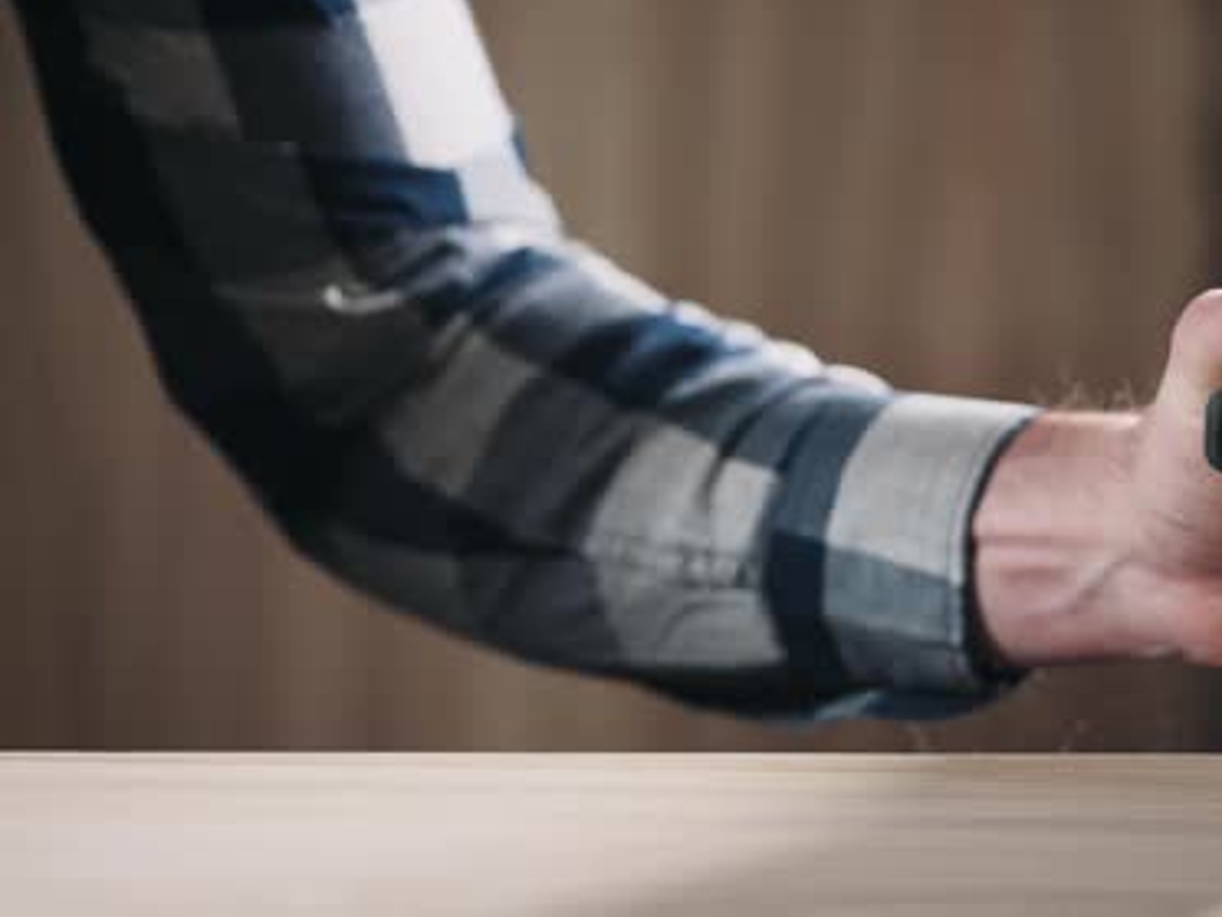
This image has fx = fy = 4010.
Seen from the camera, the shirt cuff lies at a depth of 108.5 cm.
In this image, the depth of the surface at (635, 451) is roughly 113.6 cm.
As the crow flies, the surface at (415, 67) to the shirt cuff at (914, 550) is 20.6 cm.
